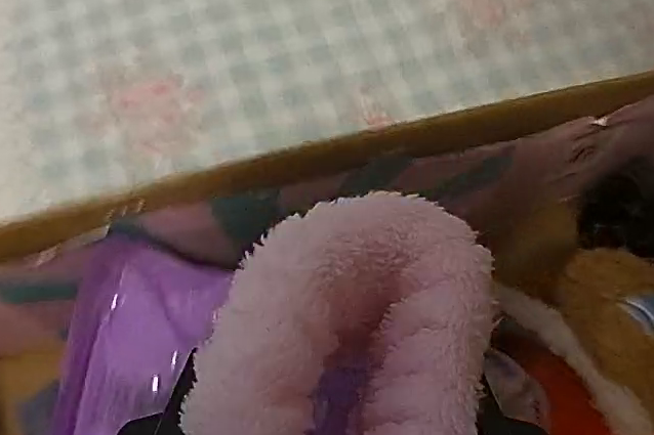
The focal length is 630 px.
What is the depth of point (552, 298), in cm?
19.4
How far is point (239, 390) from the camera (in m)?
0.090
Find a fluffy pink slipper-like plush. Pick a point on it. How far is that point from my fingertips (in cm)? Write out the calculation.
Where the fingertips would meet: pixel (333, 378), depth ≈ 13.1 cm
Fluffy pink slipper-like plush: pixel (372, 288), depth ≈ 10.5 cm
Forward = object depth − fingertip depth = 10.5 − 13.1 = -2.6 cm
Right of the fingertips ≈ 0.7 cm
Down from the fingertips ≈ -2.2 cm
Total distance = √(forward² + right² + down²) = √((-2.6)² + 0.7² + (-2.2)²) = 3.5 cm
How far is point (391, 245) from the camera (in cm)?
10.8
